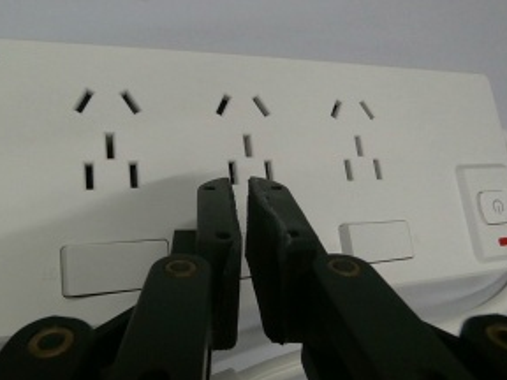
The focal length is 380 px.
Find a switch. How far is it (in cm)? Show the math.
Pixel: (375, 241)
Opposite edges: (375, 222), (377, 260)
Apparent size = √((377 − 375)² + (260 − 222)²) = 38 px
Real size ≈ 1.3 cm
Depth = focal length × real size / apparent size = 380 × 1.3 / 38 = 13.0 cm
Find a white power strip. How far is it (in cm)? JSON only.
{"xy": [81, 132], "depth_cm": 10.9}
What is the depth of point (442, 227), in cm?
14.2
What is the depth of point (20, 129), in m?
0.11
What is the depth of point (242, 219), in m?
0.10
